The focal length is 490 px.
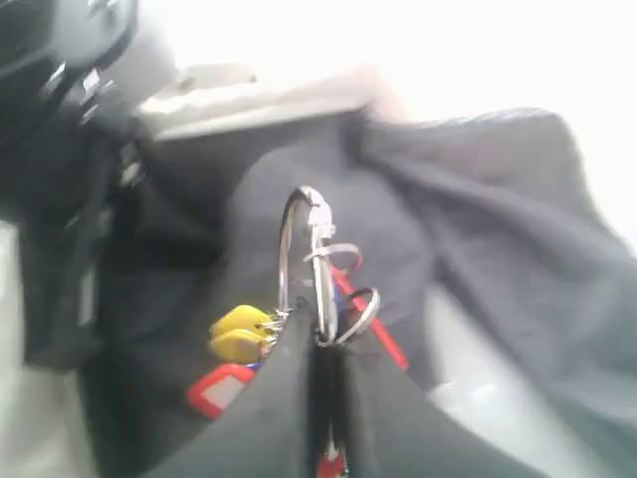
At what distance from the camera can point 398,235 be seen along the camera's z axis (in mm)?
330

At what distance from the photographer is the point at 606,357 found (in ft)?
0.942

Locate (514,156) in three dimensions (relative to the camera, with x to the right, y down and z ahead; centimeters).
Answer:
(15.9, -5.1, 39.9)

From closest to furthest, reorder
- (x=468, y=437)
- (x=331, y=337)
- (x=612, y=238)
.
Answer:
(x=468, y=437) < (x=331, y=337) < (x=612, y=238)

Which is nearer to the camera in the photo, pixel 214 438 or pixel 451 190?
pixel 214 438

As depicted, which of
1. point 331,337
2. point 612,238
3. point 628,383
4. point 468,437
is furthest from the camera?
point 612,238

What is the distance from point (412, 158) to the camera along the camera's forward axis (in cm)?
36.7

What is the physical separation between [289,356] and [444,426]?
33 millimetres

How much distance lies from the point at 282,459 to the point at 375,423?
0.016 m

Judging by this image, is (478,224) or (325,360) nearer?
(325,360)

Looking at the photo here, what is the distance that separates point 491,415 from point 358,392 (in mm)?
257

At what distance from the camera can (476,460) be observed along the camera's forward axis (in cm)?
6.0

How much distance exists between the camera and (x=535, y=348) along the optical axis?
291mm

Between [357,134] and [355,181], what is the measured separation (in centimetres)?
5.7

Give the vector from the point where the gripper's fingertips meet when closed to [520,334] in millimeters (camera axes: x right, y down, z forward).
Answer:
(121, 36, 179)

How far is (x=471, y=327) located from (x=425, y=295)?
0.121 feet

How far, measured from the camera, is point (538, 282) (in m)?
0.320

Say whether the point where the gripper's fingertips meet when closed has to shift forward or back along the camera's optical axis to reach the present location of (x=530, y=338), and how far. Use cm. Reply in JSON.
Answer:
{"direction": "forward", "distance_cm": 17.4}

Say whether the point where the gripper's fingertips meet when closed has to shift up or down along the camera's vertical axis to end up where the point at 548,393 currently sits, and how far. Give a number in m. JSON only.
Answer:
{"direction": "down", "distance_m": 0.067}

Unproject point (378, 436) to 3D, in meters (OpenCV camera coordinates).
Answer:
(0.008, 0.029, 0.067)

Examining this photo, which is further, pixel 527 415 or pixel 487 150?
pixel 487 150

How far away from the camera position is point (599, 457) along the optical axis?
0.841 ft

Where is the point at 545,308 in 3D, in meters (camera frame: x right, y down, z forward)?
(0.142, 0.055, 0.308)

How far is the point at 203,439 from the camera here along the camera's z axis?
2.70 inches

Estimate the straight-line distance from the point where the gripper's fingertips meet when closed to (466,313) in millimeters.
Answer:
241

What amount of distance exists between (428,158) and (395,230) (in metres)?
0.072

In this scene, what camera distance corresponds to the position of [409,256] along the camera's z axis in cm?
32.8
